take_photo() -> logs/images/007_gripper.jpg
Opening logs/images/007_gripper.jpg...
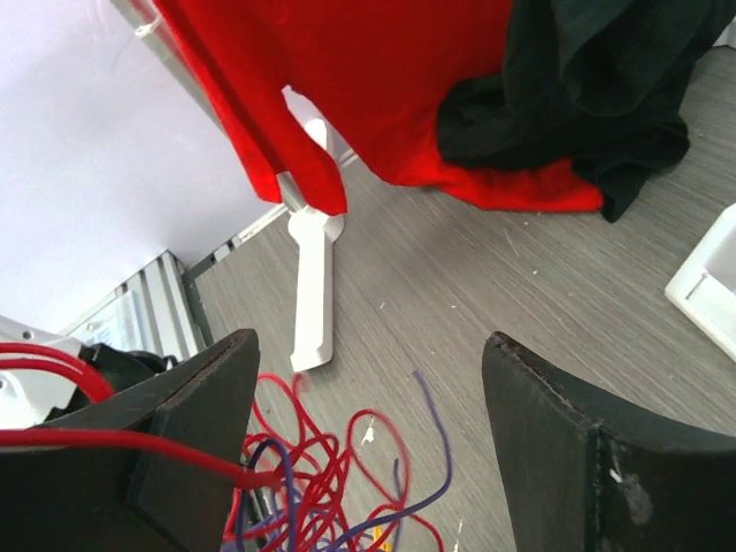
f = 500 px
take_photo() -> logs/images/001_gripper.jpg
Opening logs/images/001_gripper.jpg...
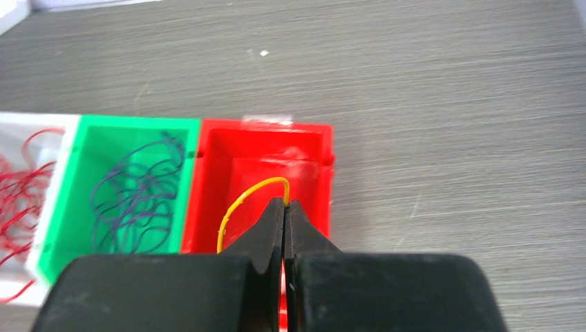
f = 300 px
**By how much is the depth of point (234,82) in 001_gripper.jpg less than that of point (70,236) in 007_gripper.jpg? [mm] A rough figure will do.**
244 mm.

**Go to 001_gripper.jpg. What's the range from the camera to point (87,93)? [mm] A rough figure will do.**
Roughly 384 mm.

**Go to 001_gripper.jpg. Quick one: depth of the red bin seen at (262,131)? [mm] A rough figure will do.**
Roughly 270 mm.

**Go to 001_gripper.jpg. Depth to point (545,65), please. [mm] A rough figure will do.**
Roughly 353 mm.

